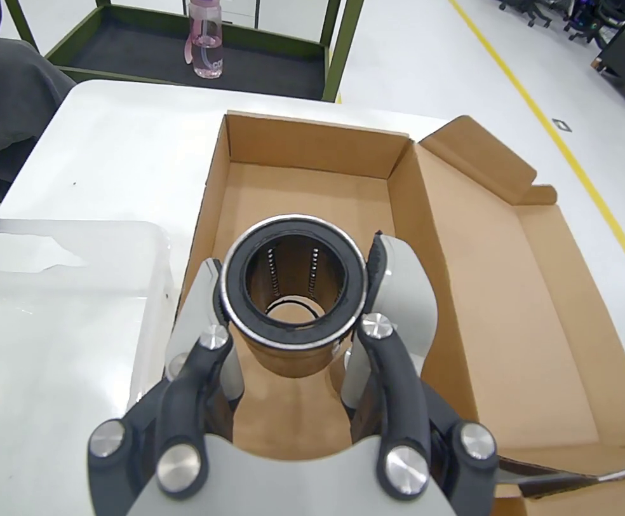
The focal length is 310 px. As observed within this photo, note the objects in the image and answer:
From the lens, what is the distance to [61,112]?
385 millimetres

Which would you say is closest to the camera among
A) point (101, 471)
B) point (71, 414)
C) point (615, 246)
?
point (101, 471)

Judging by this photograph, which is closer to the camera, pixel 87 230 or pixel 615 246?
pixel 87 230

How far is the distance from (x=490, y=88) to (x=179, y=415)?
256.1 centimetres

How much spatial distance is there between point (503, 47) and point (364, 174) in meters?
3.081

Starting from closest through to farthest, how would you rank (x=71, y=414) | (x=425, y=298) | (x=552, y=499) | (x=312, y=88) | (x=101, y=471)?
(x=101, y=471) < (x=425, y=298) < (x=552, y=499) < (x=71, y=414) < (x=312, y=88)

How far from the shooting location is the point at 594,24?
3.191 meters

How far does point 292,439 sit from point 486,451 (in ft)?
0.683

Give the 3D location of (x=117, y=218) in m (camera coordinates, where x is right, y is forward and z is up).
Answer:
(-0.211, 0.319, 0.041)

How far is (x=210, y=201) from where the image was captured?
11.23 inches

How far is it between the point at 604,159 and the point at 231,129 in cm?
247.8

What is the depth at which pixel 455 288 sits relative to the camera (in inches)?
10.12

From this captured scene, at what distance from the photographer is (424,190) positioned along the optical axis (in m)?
0.314

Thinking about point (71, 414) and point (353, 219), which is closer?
point (71, 414)

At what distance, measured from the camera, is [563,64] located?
2.637m

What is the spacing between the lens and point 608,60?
2.677m

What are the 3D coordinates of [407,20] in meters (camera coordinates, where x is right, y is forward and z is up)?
(0.744, 2.367, 1.877)

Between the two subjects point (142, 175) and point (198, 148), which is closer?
point (142, 175)

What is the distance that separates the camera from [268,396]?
0.251m

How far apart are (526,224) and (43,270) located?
55.9 cm

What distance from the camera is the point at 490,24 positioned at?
108.00 inches

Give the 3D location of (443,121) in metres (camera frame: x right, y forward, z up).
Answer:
(0.215, 0.505, 0.226)

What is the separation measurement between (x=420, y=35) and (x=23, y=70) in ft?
8.661
